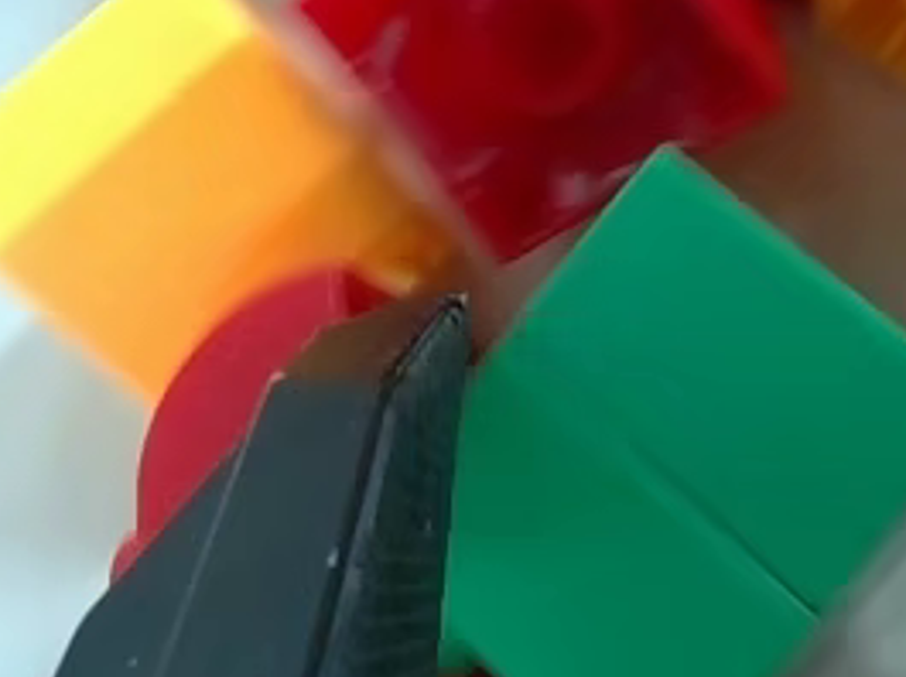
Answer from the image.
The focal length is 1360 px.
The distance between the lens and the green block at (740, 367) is 4 inches.
